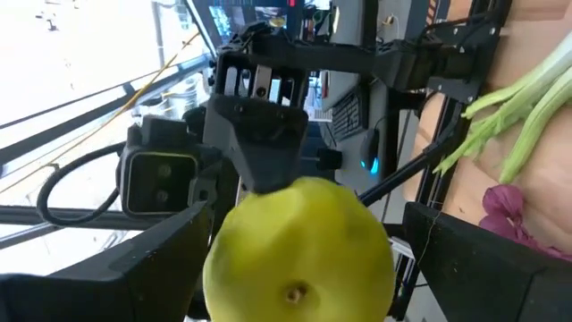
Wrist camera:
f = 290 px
Aligning the claw with the lemon in the tool frame takes 0.6 cm to the left and 0.6 cm down.
